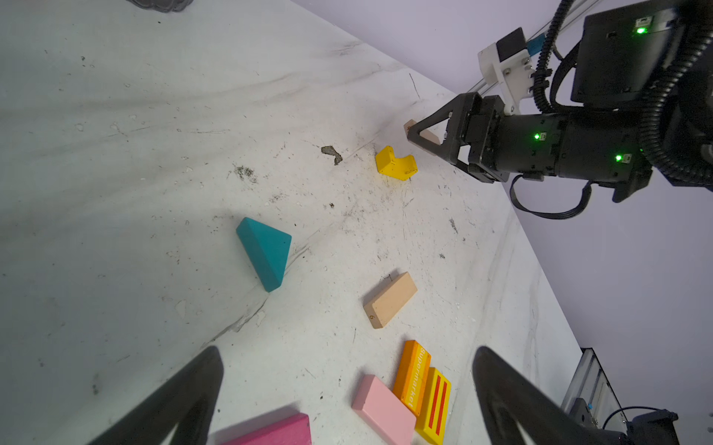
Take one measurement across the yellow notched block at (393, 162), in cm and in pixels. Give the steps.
Real size ≈ 6.7 cm
Edge pixels: (376, 156), (416, 172)
Size in pixels = √((416 - 376)² + (172 - 156)²) = 43 px
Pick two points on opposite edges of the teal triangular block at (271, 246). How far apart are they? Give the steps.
Real size ≈ 3.8 cm
Edge pixels: (249, 258), (291, 237)
Size in pixels = √((291 - 249)² + (258 - 237)²) = 47 px
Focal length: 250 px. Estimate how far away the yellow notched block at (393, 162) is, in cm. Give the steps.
Depth = focal length · real size / size in pixels = 250 · 6.7 / 43 = 39.0 cm
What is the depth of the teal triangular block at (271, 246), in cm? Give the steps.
Depth = focal length · real size / size in pixels = 250 · 3.8 / 47 = 20.2 cm
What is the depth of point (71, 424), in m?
0.131
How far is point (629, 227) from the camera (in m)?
0.557
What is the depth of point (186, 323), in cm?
17.5
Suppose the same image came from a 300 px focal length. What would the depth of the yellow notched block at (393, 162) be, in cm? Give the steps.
Depth = focal length · real size / size in pixels = 300 · 6.7 / 43 = 46.7 cm
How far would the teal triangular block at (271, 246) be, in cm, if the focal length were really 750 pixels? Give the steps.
Depth = focal length · real size / size in pixels = 750 · 3.8 / 47 = 60.6 cm
